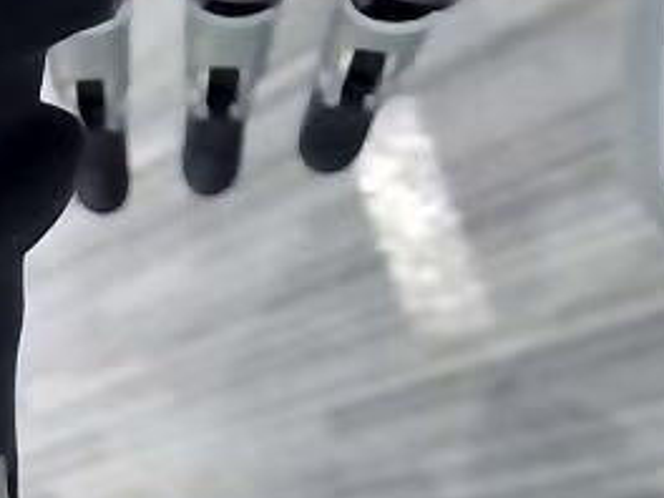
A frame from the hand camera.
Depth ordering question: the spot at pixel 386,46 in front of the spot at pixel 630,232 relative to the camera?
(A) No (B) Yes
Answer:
(B) Yes
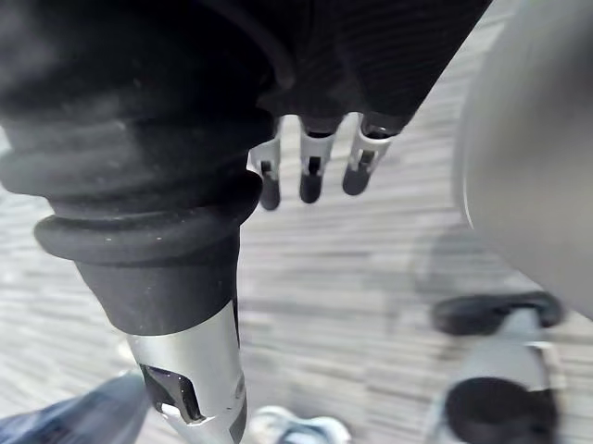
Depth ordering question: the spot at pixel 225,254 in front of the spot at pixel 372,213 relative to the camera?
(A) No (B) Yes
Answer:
(B) Yes
